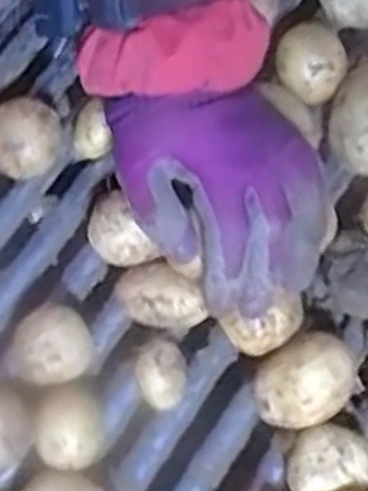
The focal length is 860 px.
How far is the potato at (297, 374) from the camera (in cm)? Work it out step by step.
Opposite edges: (251, 382), (356, 382)
Real size ≈ 5.8 cm
Size in the image = 356 - 251 = 105 px
Depth = focal length * real size / size in the image = 860 * 5.8 / 105 = 47.5 cm
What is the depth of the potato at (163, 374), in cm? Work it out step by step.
Opposite edges: (160, 337), (160, 411)
Real size ≈ 4.2 cm
Size in the image = 411 - 337 = 74 px
Depth = focal length * real size / size in the image = 860 * 4.2 / 74 = 48.8 cm
